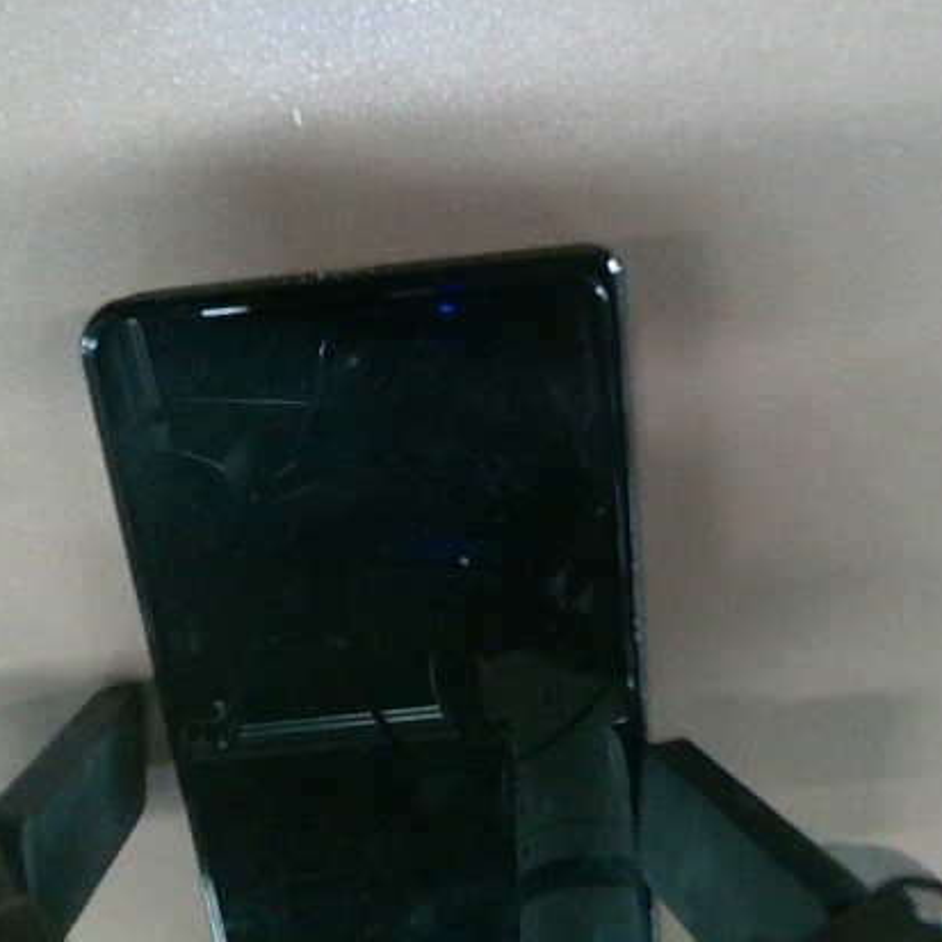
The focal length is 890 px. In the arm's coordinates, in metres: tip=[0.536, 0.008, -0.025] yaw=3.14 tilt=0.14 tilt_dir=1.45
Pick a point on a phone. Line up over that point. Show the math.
Phone: pixel (366, 464)
Going straight down, the gripper lands at: (412, 719)
Error right in the picture ≈ -0.002 m
Error up in the picture ≈ 0.061 m
Picture right, in the arm's axes = (cos(yaw), sin(yaw)) = (cos(3.14), sin(3.14)) = (-1.000, 0.002)
Picture up, in the arm's axes = (-sin(yaw), cos(yaw)) = (-0.002, -1.000)
Move = error right × picture right + error up × picture up = -0.002 × (-1.000, 0.002) + 0.061 × (-0.002, -1.000) = (0.002, -0.061) m
Target = tip + move = (0.536, 0.008) + (0.002, -0.061) = (0.538, -0.053) m
Distance to move = √(0.002² + (-0.061)²) = 0.061 m
Already lined up (within 0.02 m)? 0.061 ≥ 0.02, so no
